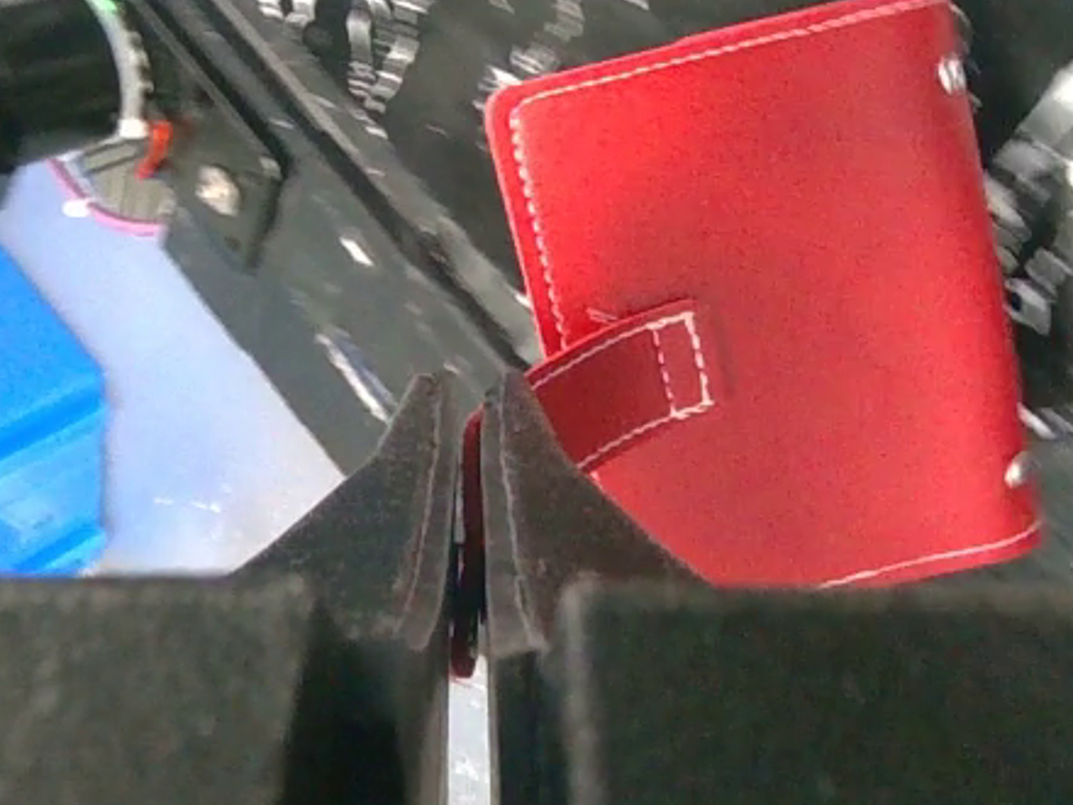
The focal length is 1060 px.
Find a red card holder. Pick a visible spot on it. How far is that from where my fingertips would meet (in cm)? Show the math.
Where the fingertips would meet: pixel (473, 383), depth ≈ 14.9 cm
Red card holder: pixel (740, 169), depth ≈ 17.2 cm
Forward = object depth - fingertip depth = 17.2 - 14.9 = 2.3 cm
Right of the fingertips ≈ 4.3 cm
Down from the fingertips ≈ -3.2 cm
Straight-line distance = sqrt(forward^2 + right^2 + down^2) = sqrt(2.3^2 + 4.3^2 + (-3.2)^2) = 5.8 cm
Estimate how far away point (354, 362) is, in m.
0.397
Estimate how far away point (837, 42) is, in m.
0.171
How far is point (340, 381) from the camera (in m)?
0.408
